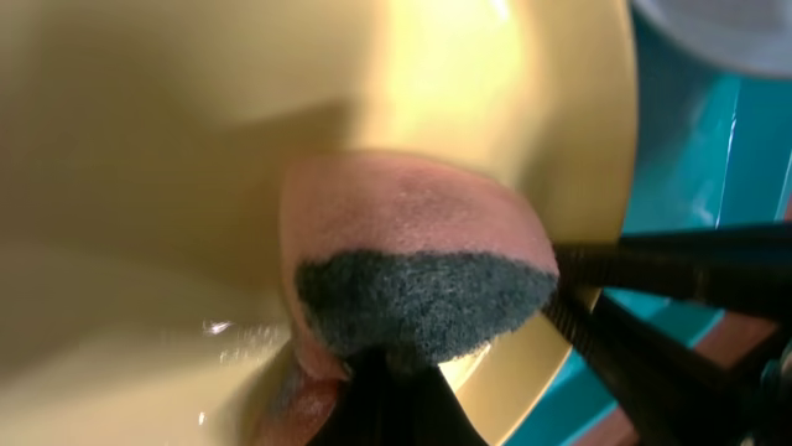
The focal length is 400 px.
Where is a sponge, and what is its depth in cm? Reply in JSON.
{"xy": [422, 270], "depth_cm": 7.2}
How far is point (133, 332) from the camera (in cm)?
8.3
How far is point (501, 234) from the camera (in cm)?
7.9
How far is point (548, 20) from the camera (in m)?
0.087
